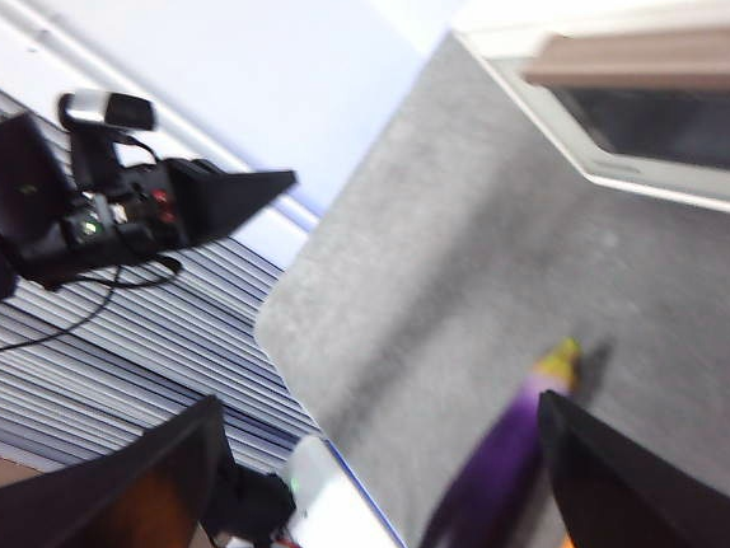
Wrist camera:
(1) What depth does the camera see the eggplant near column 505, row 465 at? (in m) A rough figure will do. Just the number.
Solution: 0.38
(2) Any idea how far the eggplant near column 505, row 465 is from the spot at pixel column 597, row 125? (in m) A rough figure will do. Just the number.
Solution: 0.24
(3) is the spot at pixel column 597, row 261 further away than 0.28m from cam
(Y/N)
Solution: Y.
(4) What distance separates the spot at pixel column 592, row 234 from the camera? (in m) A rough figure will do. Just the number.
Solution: 0.47
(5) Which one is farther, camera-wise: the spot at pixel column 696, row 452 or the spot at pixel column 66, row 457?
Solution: spot at pixel column 66, row 457
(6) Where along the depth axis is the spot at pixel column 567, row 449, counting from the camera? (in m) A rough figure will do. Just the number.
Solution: 0.10
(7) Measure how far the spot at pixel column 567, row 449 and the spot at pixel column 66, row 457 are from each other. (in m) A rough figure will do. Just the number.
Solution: 1.23
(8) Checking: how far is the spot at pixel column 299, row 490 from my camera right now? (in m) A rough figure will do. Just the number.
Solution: 0.58
